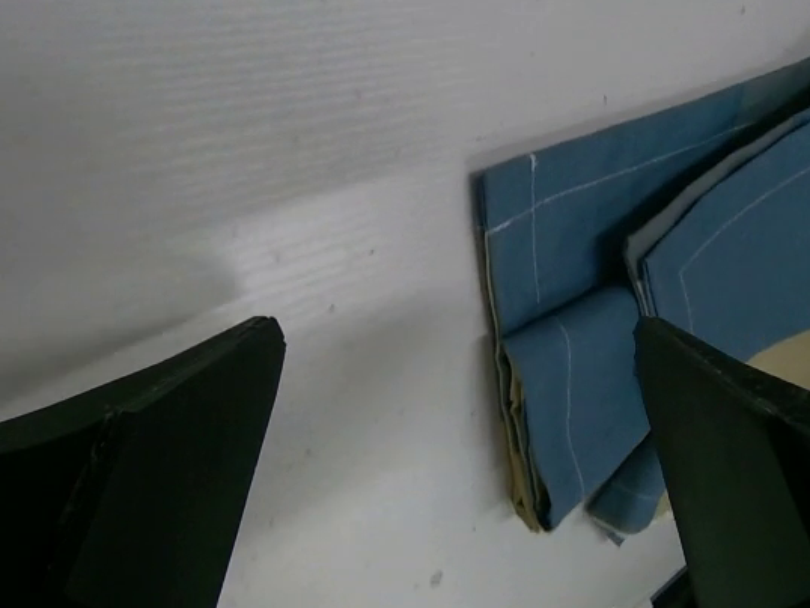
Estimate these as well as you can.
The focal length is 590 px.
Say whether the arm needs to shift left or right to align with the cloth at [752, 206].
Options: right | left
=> right
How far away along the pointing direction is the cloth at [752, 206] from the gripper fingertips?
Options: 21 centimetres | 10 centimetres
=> 10 centimetres
